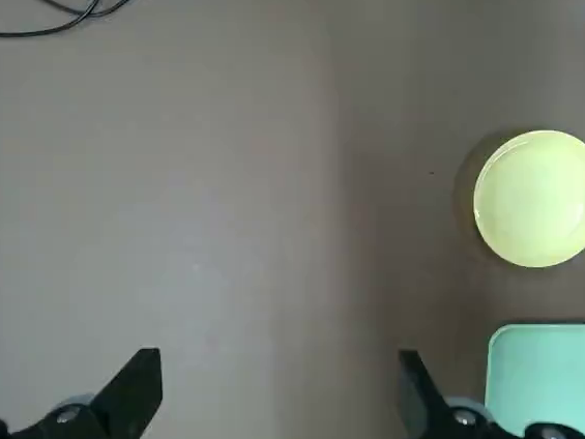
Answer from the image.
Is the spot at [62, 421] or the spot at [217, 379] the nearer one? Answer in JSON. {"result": "spot at [62, 421]"}
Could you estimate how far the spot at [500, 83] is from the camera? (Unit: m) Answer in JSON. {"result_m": 0.537}
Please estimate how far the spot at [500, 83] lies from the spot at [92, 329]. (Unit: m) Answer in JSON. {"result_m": 0.660}
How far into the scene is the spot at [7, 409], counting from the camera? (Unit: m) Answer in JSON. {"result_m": 0.579}
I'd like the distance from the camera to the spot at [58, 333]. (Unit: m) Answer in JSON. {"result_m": 0.569}
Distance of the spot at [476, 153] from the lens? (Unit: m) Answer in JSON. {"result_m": 0.546}
